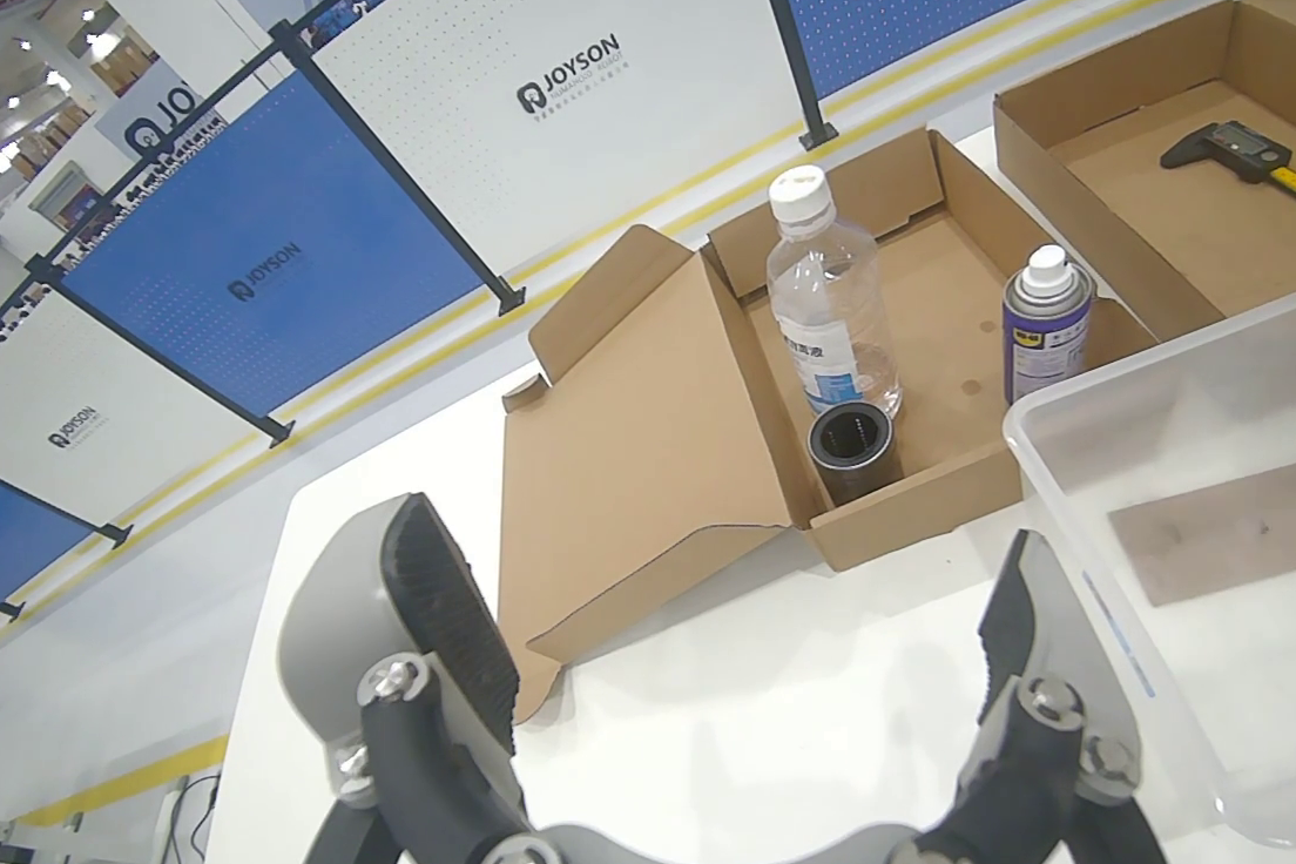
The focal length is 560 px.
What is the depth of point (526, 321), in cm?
241.4
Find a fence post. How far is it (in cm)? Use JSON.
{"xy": [285, 36], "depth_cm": 168.0}
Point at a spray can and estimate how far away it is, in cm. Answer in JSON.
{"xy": [1047, 303], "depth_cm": 28.9}
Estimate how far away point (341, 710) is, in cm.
9.5
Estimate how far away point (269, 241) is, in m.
2.169
